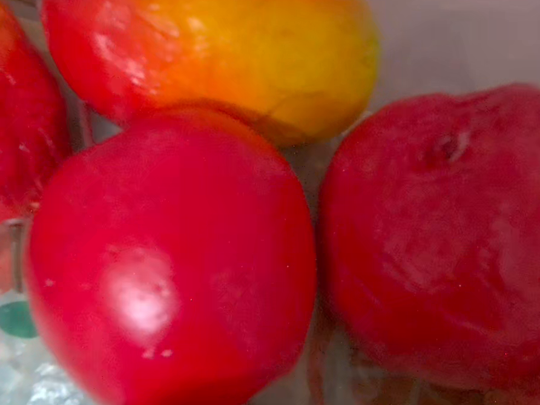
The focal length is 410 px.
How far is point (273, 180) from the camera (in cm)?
8.3
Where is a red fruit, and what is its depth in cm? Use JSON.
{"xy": [470, 209], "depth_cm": 7.6}
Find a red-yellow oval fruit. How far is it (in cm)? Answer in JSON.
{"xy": [200, 8], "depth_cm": 8.7}
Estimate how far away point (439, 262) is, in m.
0.077
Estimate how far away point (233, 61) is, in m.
0.090
